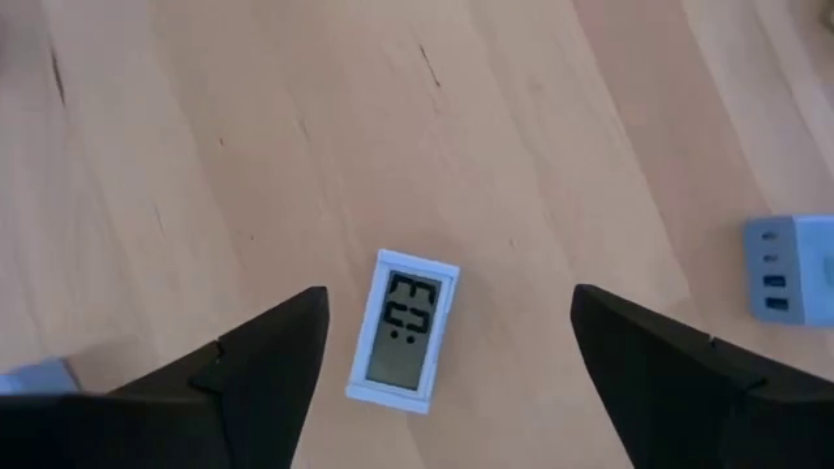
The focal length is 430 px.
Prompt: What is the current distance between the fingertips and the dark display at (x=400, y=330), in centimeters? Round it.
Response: Around 7 cm to the dark display at (x=400, y=330).

